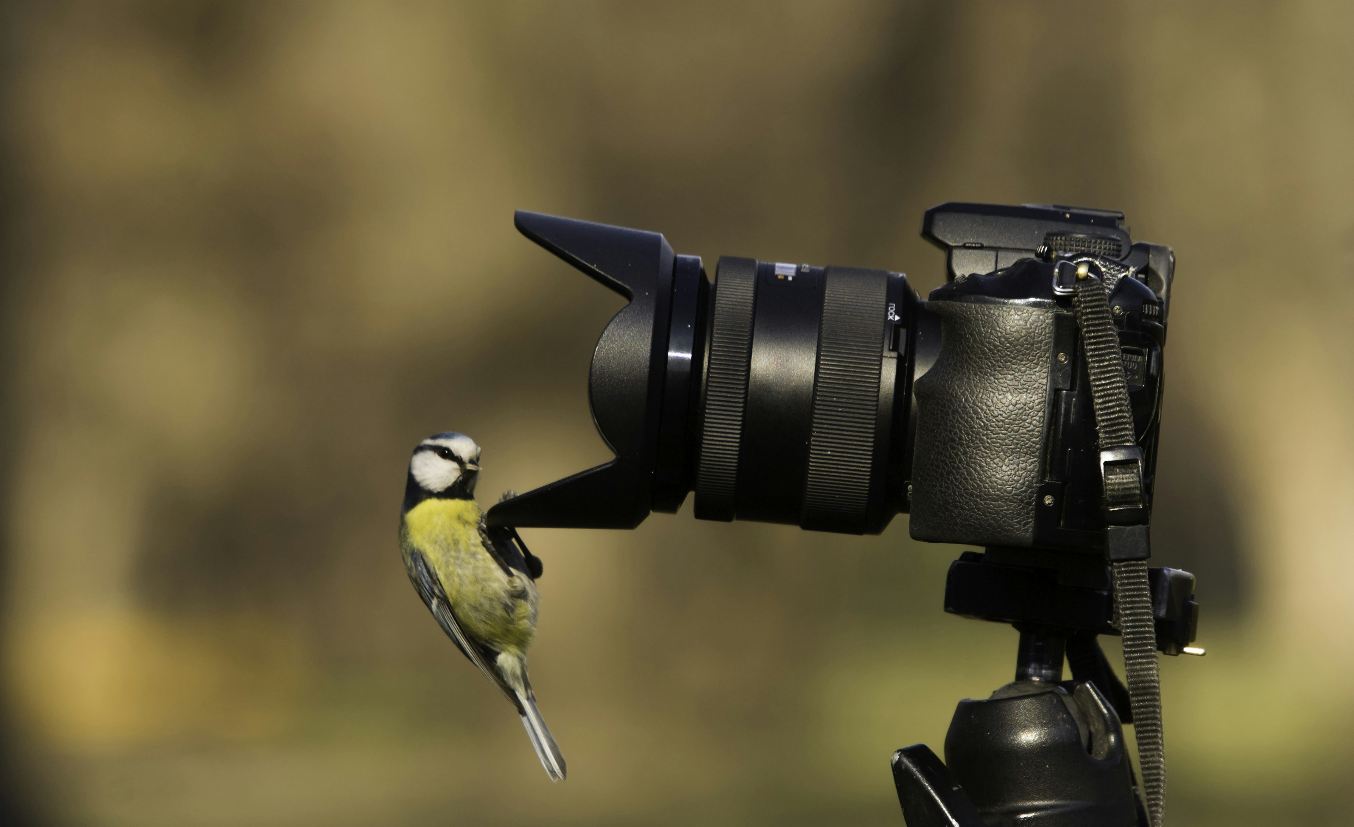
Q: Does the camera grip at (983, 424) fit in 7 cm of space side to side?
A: Yes.
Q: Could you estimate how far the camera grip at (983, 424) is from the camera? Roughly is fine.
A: Roughly 41 cm.
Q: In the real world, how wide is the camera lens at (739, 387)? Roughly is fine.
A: Roughly 8 cm.
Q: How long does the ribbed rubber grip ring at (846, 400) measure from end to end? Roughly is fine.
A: Roughly 8 cm.
